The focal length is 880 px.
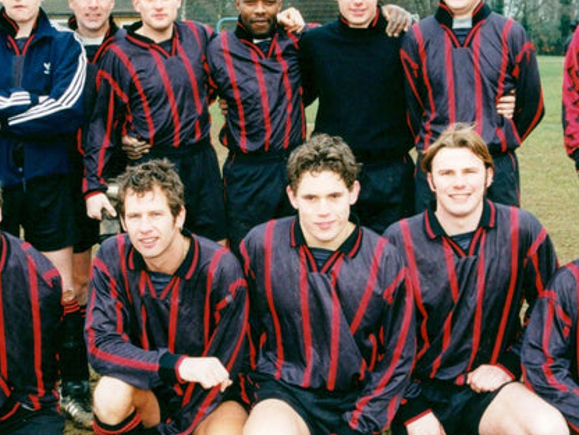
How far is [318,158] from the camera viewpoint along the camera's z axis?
3.28m

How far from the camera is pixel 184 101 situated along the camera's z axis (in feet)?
14.0

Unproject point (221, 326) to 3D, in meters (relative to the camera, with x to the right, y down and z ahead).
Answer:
(-0.25, 0.40, 3.23)

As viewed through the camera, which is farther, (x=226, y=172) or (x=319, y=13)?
(x=319, y=13)

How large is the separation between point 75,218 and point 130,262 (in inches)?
50.9

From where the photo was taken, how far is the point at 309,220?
3243mm

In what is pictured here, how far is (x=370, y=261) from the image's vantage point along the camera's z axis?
3.27m

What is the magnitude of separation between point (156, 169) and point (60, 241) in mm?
1241

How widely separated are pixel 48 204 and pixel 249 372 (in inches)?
58.3

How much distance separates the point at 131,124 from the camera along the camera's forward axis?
4333 mm

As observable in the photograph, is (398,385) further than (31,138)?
No

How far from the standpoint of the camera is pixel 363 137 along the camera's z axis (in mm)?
4265

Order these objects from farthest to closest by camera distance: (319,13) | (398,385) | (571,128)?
(319,13) → (571,128) → (398,385)

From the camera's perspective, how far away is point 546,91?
2373 cm

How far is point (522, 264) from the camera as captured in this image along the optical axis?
11.1 feet

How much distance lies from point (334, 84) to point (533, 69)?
94cm

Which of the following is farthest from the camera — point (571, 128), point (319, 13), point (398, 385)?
point (319, 13)

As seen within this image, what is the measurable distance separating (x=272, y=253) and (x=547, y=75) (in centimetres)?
2859

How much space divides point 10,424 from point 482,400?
5.84 ft

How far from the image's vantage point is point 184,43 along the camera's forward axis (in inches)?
170

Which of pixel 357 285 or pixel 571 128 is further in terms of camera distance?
pixel 571 128

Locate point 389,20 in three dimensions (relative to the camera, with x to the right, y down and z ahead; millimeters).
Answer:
(475, -944, 4290)

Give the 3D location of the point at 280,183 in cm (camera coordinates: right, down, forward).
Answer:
(-5, -17, 437)
